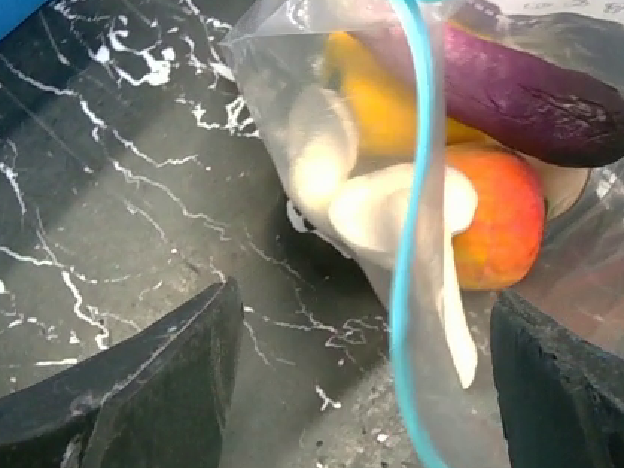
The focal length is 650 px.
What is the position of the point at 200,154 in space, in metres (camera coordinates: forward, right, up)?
(0.345, -0.058, 0.042)

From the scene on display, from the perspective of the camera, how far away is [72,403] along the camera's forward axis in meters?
0.084

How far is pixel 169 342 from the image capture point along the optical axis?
0.109m

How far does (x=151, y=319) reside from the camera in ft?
1.042

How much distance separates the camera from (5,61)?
338mm

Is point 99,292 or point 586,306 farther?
point 586,306

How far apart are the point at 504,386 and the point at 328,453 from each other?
0.205m

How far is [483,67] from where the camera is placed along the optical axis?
25.5 centimetres

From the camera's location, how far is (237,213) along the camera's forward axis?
1.118ft

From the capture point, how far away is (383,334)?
0.339m

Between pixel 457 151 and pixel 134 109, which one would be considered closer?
pixel 457 151

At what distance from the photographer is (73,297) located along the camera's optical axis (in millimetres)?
314

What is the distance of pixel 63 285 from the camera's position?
314 millimetres

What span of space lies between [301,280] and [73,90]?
0.153 meters

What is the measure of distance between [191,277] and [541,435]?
0.807ft

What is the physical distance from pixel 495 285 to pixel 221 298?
0.195 m

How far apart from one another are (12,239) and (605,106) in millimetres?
273

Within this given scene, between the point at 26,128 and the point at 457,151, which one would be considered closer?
the point at 457,151

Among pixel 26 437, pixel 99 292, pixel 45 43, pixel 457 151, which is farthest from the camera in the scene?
pixel 45 43

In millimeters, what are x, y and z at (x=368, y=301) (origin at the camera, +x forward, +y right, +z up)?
(342, 31, -36)

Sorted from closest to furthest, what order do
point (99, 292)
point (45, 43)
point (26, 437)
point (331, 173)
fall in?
1. point (26, 437)
2. point (331, 173)
3. point (99, 292)
4. point (45, 43)

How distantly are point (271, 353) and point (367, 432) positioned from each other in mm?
62

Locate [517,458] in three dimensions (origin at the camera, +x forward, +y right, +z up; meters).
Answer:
(0.117, 0.038, -0.042)
